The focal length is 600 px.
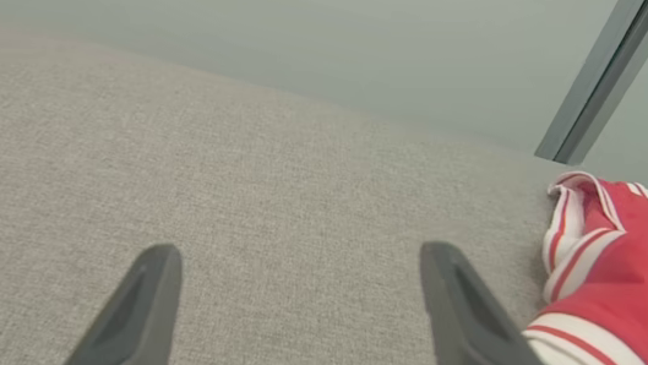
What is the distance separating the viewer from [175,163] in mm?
308

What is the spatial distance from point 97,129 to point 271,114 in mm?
116

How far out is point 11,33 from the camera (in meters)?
0.422

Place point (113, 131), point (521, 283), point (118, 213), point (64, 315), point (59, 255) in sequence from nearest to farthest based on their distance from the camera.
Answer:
point (64, 315)
point (59, 255)
point (118, 213)
point (521, 283)
point (113, 131)

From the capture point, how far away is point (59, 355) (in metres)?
0.195

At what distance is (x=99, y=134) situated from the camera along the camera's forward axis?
31.7cm

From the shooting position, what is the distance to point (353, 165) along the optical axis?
35.5 cm

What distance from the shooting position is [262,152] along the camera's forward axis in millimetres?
341

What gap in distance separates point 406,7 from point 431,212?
1.370 ft

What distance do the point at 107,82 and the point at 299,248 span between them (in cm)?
19.0

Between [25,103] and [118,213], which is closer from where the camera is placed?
[118,213]

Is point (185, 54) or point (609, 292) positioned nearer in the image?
point (609, 292)

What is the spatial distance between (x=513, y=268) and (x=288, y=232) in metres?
0.115

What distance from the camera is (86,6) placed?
688 mm

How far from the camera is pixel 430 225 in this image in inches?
12.48

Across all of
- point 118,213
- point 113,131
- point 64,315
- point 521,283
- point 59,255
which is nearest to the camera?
point 64,315

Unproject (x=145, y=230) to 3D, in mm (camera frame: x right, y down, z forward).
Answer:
(-77, 21, 257)

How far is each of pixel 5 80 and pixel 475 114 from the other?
55.6 cm

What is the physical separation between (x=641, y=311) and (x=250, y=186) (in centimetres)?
18.2

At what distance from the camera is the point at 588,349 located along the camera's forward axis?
200 millimetres

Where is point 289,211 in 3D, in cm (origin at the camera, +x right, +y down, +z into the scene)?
(-1.7, 1.5, 29.6)

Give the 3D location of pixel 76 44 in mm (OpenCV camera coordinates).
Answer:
(-178, -99, 435)

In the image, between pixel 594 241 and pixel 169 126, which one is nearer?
pixel 594 241
